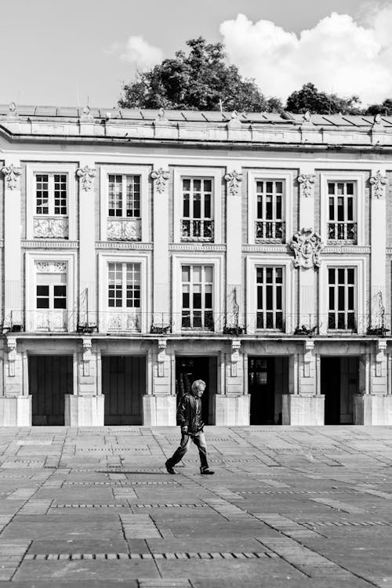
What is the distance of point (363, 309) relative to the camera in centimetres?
4119

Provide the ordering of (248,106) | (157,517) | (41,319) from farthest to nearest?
(248,106)
(41,319)
(157,517)

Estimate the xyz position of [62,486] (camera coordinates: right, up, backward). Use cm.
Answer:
(-268, -385, -2092)

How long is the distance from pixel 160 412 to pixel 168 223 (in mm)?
7248

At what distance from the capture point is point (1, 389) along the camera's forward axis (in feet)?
128

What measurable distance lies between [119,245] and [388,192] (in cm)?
1087

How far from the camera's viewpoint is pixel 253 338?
4012 centimetres

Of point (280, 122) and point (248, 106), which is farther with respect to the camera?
point (248, 106)

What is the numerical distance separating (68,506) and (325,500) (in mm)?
4354

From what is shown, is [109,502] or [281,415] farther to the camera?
[281,415]

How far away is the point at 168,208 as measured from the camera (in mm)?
40344

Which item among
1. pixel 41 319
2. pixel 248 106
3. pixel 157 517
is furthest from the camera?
pixel 248 106

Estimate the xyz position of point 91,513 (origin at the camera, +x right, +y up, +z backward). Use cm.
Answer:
(-153, -322, -1531)

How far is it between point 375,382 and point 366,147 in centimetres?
923

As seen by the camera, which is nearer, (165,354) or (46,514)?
(46,514)

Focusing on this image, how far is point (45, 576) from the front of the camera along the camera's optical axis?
1006 cm

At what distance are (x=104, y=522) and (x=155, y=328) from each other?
25.7 meters

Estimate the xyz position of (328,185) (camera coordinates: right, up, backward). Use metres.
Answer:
(5.23, 4.29, -41.34)

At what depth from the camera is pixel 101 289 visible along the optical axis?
39.8 meters

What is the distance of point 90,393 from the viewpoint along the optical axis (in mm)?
39281

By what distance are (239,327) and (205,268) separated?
105 inches

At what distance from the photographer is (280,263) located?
40.9 meters

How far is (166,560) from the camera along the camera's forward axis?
36.2ft
